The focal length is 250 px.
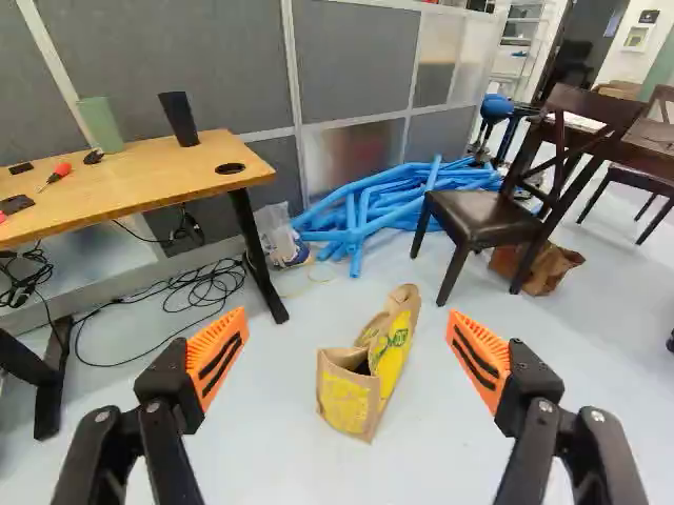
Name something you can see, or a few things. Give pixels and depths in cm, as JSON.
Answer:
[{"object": "bag", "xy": [392, 352], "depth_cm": 89.3}]

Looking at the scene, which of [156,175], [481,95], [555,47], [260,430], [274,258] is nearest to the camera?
[156,175]

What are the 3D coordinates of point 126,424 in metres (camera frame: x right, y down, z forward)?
(-0.092, 0.068, 0.103)

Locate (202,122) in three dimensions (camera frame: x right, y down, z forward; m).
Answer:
(-0.652, -0.636, 1.137)

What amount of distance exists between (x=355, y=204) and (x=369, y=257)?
40.0 cm

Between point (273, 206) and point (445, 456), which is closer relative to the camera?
point (445, 456)

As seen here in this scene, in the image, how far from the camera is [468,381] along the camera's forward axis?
1003mm

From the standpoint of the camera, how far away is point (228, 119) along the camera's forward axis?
1192 mm

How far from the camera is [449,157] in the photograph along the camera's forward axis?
2326 mm

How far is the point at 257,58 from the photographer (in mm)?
1119

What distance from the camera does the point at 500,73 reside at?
611.8cm

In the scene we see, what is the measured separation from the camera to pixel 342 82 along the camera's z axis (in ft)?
4.571

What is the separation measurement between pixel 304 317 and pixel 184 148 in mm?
851

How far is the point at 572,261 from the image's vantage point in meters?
1.166

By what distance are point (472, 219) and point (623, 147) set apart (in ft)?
1.922

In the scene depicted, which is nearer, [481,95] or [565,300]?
[565,300]

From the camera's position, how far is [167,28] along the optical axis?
0.899m

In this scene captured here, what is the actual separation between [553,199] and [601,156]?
0.706ft
